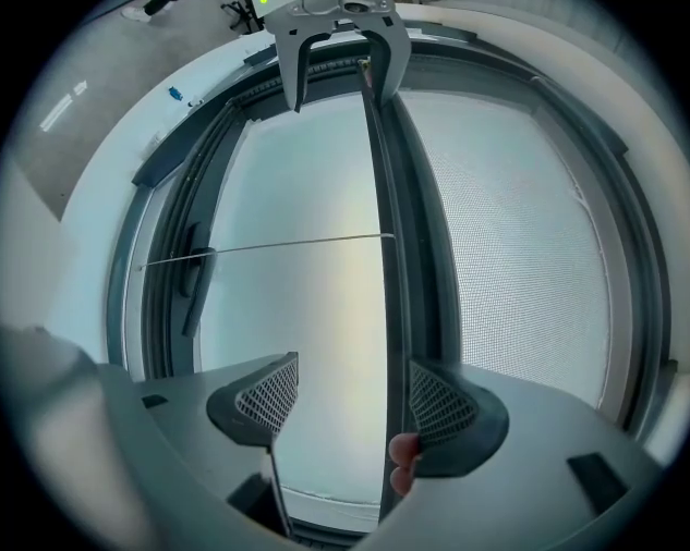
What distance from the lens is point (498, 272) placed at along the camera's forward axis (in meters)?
0.147

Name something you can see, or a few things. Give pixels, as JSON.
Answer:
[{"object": "pull bar", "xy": [194, 292]}, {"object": "insect screen", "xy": [520, 236]}]

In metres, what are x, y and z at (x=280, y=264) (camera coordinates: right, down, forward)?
(-0.080, -0.014, 0.198)

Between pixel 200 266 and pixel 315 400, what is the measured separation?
226 millimetres

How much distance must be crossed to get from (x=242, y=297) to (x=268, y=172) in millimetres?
209

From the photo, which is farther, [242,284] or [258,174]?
[258,174]

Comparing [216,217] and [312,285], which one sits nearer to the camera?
[312,285]

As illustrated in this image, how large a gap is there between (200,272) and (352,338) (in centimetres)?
21.4

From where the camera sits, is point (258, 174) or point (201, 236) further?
point (258, 174)

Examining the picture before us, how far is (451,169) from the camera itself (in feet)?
0.592

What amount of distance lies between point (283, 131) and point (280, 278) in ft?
1.027

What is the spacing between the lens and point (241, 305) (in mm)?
199

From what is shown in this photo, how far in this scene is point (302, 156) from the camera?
0.232m

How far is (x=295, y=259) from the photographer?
19.6 cm

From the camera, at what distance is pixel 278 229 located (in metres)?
0.209

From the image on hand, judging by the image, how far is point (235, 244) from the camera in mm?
220

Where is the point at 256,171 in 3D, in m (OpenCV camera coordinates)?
(-0.160, -0.187, 0.248)

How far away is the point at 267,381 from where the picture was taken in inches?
2.85
